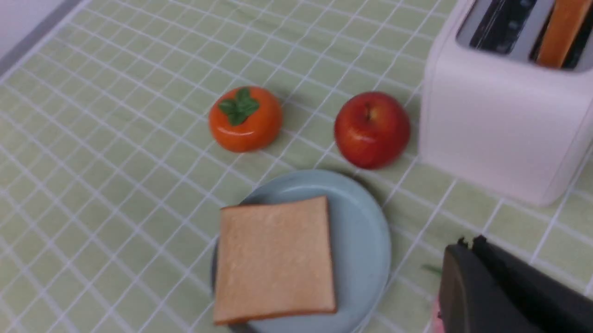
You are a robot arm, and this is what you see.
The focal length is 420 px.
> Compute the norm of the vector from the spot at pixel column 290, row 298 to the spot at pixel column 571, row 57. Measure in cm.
It comes to 29.7 centimetres.
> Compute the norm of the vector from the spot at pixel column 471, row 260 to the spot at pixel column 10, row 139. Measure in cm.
It comes to 80.1 centimetres.
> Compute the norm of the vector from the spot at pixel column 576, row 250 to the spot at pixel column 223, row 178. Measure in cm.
It comes to 38.3 centimetres.
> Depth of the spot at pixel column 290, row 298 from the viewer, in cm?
39.4 centimetres from the camera.
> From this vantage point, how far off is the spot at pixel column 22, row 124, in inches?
Roughly 27.9 inches from the viewpoint.
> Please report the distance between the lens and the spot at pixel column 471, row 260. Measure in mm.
Depth: 98 millimetres.
